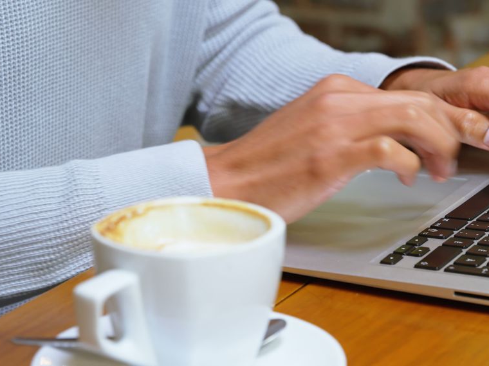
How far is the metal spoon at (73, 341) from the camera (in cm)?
80.3
